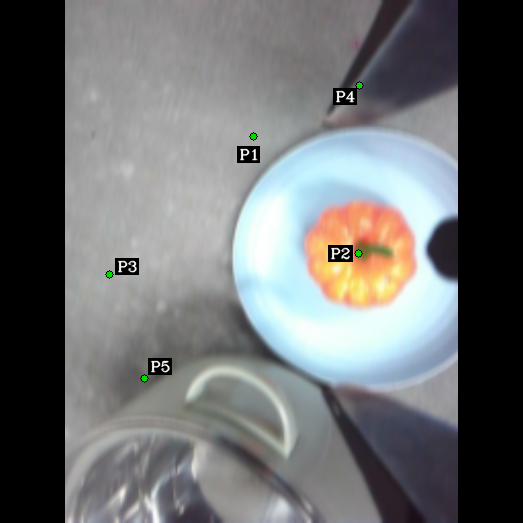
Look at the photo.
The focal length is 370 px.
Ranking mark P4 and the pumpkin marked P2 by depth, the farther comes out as the pumpkin marked P2.
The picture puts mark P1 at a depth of 13.0 inches.
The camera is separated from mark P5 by 15.4 inches.
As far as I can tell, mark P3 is 15.6 inches from the camera.
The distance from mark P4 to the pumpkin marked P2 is 6.2 inches.
